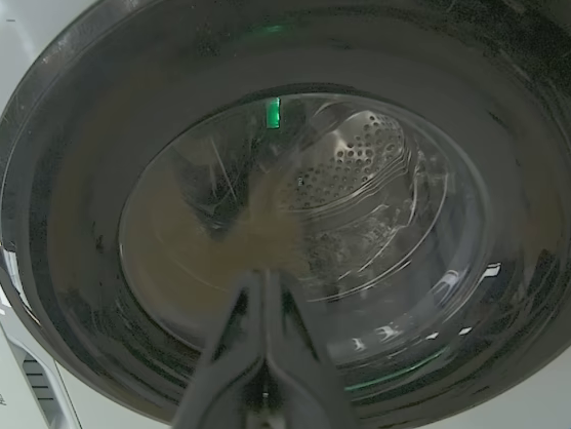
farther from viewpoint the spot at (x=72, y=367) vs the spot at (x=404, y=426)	spot at (x=404, y=426)
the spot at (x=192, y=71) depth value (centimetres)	30.2
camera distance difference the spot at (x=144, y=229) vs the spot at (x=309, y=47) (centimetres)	10.3
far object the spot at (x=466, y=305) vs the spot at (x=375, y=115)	spot at (x=466, y=305)
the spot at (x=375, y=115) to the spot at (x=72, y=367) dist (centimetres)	34.3
